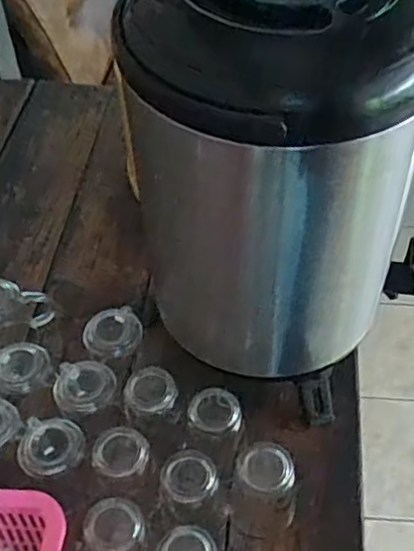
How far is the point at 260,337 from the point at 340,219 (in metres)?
0.15

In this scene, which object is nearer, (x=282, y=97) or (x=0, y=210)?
(x=282, y=97)

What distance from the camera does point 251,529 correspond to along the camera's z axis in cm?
62.1

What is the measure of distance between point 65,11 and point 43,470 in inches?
53.10

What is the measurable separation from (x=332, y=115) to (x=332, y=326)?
9.43 inches

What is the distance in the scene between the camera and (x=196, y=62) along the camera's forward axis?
418 mm

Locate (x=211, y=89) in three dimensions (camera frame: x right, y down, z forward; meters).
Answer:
(0.003, -0.117, 0.413)

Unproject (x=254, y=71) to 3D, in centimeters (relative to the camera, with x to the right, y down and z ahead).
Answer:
(3.0, -12.7, 40.9)

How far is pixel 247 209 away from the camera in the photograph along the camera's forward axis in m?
0.47

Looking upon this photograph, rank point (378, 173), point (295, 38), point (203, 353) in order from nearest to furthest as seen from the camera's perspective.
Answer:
point (295, 38) → point (378, 173) → point (203, 353)

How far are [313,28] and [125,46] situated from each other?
133 millimetres

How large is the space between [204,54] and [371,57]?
0.11 metres

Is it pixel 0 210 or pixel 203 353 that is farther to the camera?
pixel 0 210

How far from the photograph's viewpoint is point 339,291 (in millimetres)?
567

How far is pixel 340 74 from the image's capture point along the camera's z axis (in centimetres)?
41.2

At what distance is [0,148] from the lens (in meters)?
1.01

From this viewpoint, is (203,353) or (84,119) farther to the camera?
(84,119)

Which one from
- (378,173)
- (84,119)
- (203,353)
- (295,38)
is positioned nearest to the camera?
(295,38)

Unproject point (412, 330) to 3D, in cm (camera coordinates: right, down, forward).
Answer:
(51.5, 13.7, 157.1)

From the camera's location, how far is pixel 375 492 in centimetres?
133.7

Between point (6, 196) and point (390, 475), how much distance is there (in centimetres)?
98.6

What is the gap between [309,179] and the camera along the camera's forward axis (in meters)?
0.44

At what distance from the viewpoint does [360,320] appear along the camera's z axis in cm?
61.3
